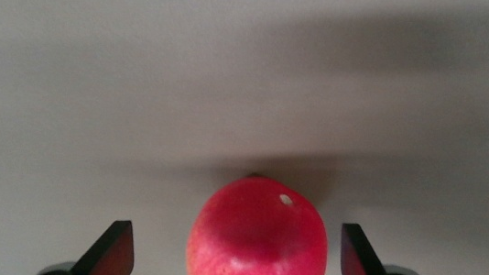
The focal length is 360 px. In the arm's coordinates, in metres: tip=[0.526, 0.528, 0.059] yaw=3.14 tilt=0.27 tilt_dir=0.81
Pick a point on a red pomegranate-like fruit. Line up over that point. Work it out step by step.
Red pomegranate-like fruit: pixel (256, 257)
Spot straight below the gripper: (247, 210)
Offset right in the picture ~ 0.007 m
Offset up in the picture ~ -0.015 m
Picture right, in the arm's axes = (cos(yaw), sin(yaw)) = (cos(3.14), sin(3.14)) = (-1.000, 0.002)
Picture up, in the arm's axes = (-sin(yaw), cos(yaw)) = (-0.002, -1.000)
Move = offset right * picture right + offset up * picture up = 0.007 * (-1.000, 0.002) + (-0.015) * (-0.002, -1.000) = (-0.007, 0.015) m
Target = tip + move = (0.526, 0.528) + (-0.007, 0.015) = (0.519, 0.543) m
Distance to move = sqrt((-0.007)**2 + 0.015**2) = 0.017 m
Lined up before the move (within 0.02 m)? 0.017 < 0.02, so yes
